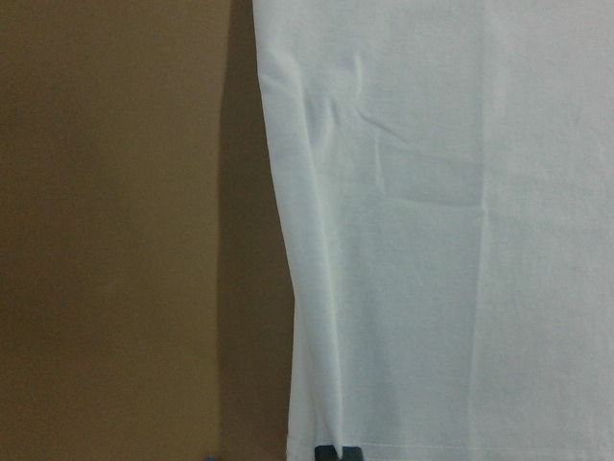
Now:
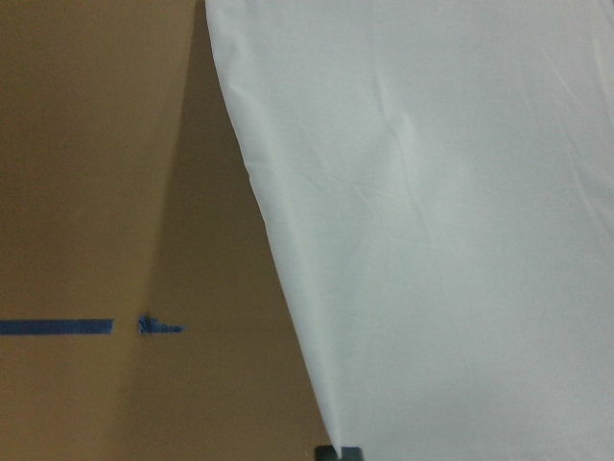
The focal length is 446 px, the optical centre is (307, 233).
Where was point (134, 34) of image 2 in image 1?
[203, 15]
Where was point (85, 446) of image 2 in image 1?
out of view
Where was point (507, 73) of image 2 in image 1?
out of view
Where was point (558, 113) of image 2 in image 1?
out of view
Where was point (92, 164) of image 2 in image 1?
[139, 198]
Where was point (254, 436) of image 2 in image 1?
out of view
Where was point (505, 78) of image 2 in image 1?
out of view
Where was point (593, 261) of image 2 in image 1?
out of view
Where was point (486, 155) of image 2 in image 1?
out of view
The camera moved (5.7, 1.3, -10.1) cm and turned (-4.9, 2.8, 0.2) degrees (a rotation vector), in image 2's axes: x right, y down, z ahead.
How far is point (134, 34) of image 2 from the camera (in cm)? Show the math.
Same point in image 1: (203, 15)
Lens distortion: small
With the camera's turn undone = (203, 15) rotated by (4.9, -2.8, -0.2) degrees = (173, -37)
Parallax in y = -37 - 34 = -71 px
Pixels from centre = -37 - 233 = -270 px
Depth = (focal length · move down - pixels from centre · move ahead) / parallax = (446 · 1.3 - (-270) · (-10.1)) / (-71) = (579.8 - 2727) / (-71) = -2147.2 / (-71) = 30.2 cm
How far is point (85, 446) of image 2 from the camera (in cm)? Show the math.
Same point in image 1: out of view, so can't triangulate
Depth ≈ 28.5 cm
